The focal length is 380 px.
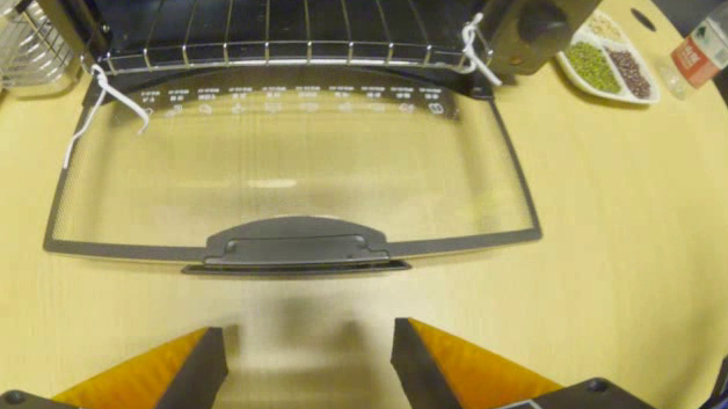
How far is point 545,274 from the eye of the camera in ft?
0.738

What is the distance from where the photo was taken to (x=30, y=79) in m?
0.179

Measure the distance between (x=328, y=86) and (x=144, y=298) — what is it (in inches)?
7.83

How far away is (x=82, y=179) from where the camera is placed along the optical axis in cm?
19.2

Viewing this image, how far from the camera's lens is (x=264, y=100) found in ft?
0.771

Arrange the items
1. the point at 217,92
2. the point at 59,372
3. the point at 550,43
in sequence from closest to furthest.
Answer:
the point at 59,372 < the point at 550,43 < the point at 217,92

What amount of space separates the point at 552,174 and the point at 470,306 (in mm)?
127

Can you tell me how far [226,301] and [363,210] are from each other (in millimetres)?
99

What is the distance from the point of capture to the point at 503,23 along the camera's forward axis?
0.654ft

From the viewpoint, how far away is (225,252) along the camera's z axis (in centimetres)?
16.2

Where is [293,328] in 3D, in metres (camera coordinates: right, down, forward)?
(-0.035, 0.077, 0.189)

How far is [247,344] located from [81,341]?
0.340 ft

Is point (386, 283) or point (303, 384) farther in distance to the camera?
point (386, 283)

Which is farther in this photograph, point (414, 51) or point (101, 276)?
point (414, 51)

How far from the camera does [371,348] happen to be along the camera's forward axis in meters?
0.192

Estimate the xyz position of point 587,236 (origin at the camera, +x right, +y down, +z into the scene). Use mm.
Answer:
(168, 32, 240)

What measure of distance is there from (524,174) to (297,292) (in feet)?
0.583

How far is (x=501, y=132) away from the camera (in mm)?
257

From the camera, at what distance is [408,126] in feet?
0.806

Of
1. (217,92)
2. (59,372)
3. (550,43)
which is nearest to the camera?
(59,372)

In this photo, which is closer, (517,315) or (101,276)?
(101,276)

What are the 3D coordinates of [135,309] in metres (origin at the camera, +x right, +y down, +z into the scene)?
(-0.126, 0.073, 0.174)

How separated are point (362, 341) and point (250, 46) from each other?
0.688 feet
